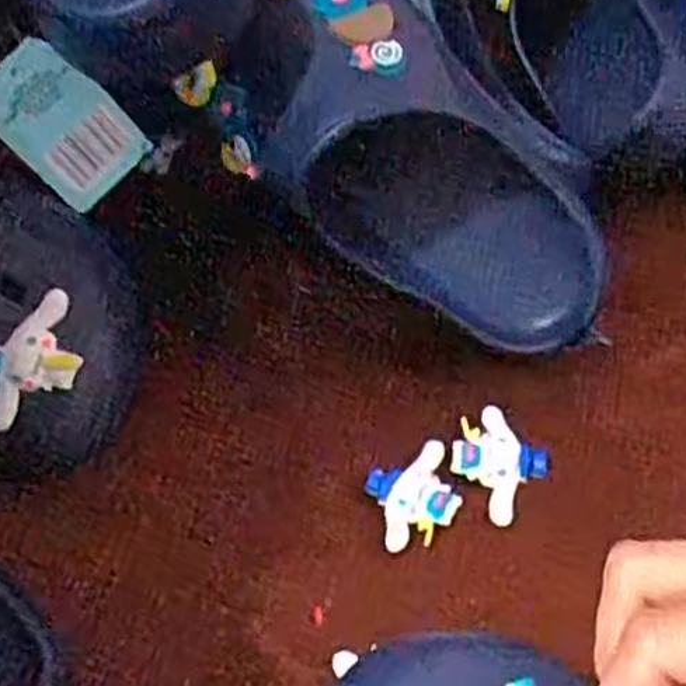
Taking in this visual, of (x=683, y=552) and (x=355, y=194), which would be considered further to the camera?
(x=355, y=194)

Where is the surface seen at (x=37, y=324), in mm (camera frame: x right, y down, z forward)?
(-134, -8, 427)

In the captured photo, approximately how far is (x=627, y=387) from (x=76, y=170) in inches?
11.30

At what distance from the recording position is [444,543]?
0.43m

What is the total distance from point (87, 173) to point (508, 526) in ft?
0.84

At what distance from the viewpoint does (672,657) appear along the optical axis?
9.74 inches

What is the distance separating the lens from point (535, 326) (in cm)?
47.5

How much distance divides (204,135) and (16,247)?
0.10m

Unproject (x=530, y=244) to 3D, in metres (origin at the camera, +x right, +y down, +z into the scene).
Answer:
(0.091, -0.048, 0.458)

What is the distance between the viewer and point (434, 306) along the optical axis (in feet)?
1.54

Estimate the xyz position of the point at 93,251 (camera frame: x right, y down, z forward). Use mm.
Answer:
(-121, -44, 468)

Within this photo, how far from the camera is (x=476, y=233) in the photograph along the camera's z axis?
0.46m

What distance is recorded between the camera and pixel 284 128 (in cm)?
44.0

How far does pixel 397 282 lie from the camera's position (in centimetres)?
46.8

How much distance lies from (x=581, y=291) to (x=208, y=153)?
19.3cm

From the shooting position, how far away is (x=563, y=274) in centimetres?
46.4

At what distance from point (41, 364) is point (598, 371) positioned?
26.0 cm

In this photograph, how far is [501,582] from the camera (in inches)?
16.53

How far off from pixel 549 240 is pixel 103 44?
0.23 metres

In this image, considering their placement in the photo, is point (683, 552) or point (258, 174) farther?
point (258, 174)

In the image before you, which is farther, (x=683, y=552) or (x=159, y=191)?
(x=159, y=191)
